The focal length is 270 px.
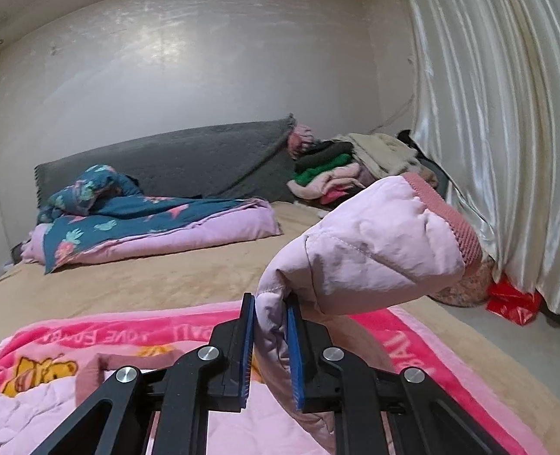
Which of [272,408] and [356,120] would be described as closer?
[272,408]

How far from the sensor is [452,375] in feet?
1.068

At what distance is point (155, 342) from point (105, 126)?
6.408 ft

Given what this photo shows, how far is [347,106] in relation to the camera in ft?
6.936

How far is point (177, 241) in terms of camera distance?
1079mm

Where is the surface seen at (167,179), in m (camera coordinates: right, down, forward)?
(-0.781, -0.342, 1.728)

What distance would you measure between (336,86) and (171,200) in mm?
1703

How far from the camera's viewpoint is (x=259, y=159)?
6.046 ft

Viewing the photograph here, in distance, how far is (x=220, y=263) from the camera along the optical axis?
94.1 centimetres

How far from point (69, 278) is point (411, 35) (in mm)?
2689

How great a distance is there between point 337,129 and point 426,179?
38.02 inches

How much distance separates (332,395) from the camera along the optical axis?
0.195 ft

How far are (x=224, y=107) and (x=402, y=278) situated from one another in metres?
2.094

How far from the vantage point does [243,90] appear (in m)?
1.903

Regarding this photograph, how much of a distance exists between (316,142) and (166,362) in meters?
1.682

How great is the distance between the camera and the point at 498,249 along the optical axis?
1006mm

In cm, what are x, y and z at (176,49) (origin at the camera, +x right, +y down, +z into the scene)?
(-81.7, -145.1, 168.3)

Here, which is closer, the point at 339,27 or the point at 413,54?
the point at 413,54

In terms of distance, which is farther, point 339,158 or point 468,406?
point 339,158

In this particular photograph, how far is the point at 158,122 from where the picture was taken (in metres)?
1.801

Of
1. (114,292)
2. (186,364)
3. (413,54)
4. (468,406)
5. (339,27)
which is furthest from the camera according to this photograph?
(339,27)

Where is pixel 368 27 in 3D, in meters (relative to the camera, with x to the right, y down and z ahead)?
(0.904, -2.002, 1.996)

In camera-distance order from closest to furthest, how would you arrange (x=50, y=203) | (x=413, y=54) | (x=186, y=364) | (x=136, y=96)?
1. (x=186, y=364)
2. (x=50, y=203)
3. (x=413, y=54)
4. (x=136, y=96)
